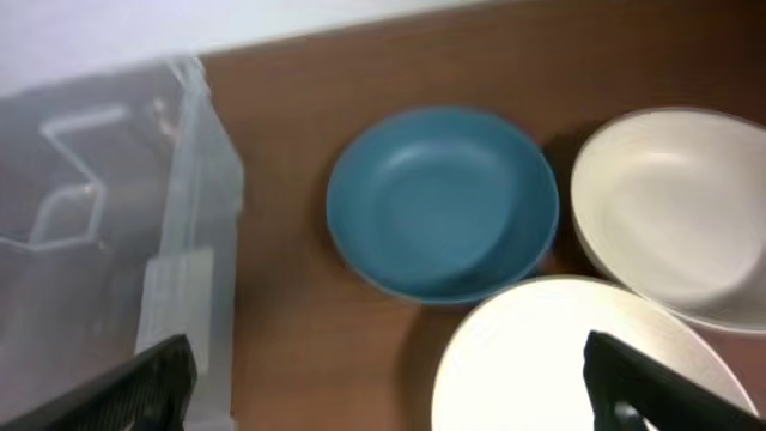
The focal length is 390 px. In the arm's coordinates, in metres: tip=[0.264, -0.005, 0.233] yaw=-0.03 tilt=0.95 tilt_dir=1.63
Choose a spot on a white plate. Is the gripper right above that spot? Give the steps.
White plate: at (539, 360)
Where the gripper would land: (416, 408)
Gap right in the picture ~ 0.099 m
Gap up in the picture ~ 0.035 m
Picture right, in the arm's axes = (cos(yaw), sin(yaw)) = (cos(-0.03), sin(-0.03)) = (1.000, -0.030)
Picture up, in the arm's axes = (-sin(yaw), cos(yaw)) = (0.030, 1.000)
Move = gap right * picture right + gap up * picture up = 0.099 * (1.000, -0.030) + 0.035 * (0.030, 1.000) = (0.100, 0.032) m
Goal = tip + move = (0.264, -0.005) + (0.100, 0.032) = (0.364, 0.027) m
Length of the move = sqrt(0.100**2 + 0.032**2) = 0.105 m
Lined up (within 0.02 m)? 0.105 >= 0.02, so no
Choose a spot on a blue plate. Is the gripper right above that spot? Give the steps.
Blue plate: at (443, 198)
Where the gripper would land: (416, 408)
Gap right in the picture ~ 0.033 m
Gap up in the picture ~ 0.190 m
Picture right, in the arm's axes = (cos(yaw), sin(yaw)) = (cos(-0.03), sin(-0.03)) = (1.000, -0.030)
Picture up, in the arm's axes = (-sin(yaw), cos(yaw)) = (0.030, 1.000)
Move = gap right * picture right + gap up * picture up = 0.033 * (1.000, -0.030) + 0.190 * (0.030, 1.000) = (0.039, 0.189) m
Goal = tip + move = (0.264, -0.005) + (0.039, 0.189) = (0.303, 0.184) m
Length of the move = sqrt(0.039**2 + 0.189**2) = 0.193 m
Lined up (within 0.02 m)? 0.193 >= 0.02, so no
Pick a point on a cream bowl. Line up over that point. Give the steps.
Cream bowl: at (670, 208)
Where the gripper would land: (416, 408)
Gap right in the picture ~ 0.241 m
Gap up in the picture ~ 0.166 m
Picture right, in the arm's axes = (cos(yaw), sin(yaw)) = (cos(-0.03), sin(-0.03)) = (1.000, -0.030)
Picture up, in the arm's axes = (-sin(yaw), cos(yaw)) = (0.030, 1.000)
Move = gap right * picture right + gap up * picture up = 0.241 * (1.000, -0.030) + 0.166 * (0.030, 1.000) = (0.246, 0.159) m
Goal = tip + move = (0.264, -0.005) + (0.246, 0.159) = (0.510, 0.154) m
Length of the move = sqrt(0.246**2 + 0.159**2) = 0.293 m
Lined up to begin with (within 0.02 m)? 0.293 >= 0.02, so no
